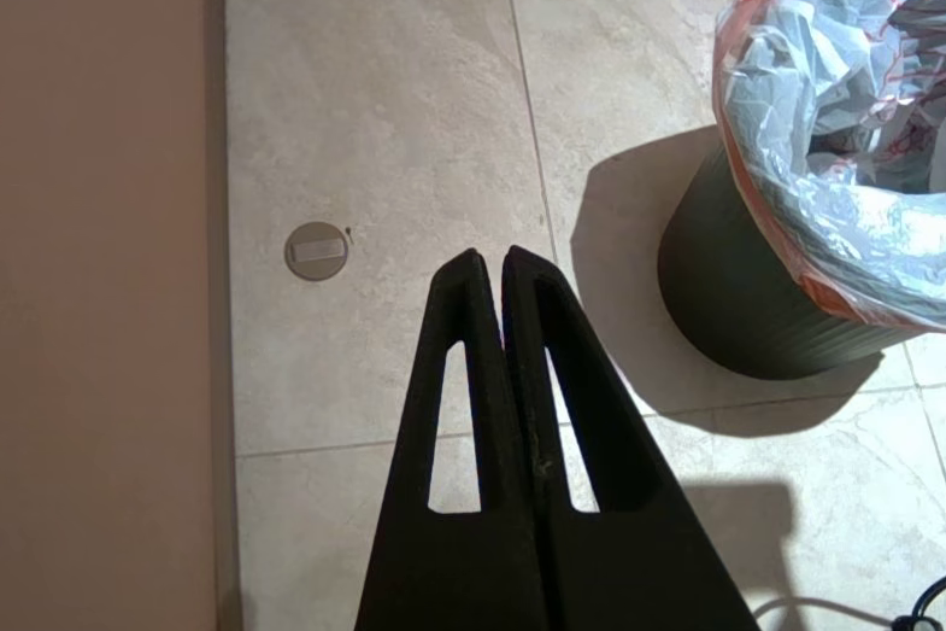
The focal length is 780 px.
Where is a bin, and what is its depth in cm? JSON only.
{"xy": [736, 290], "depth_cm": 57.4}
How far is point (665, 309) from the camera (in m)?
0.717
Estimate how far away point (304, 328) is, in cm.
69.9
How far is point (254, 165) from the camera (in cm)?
75.9
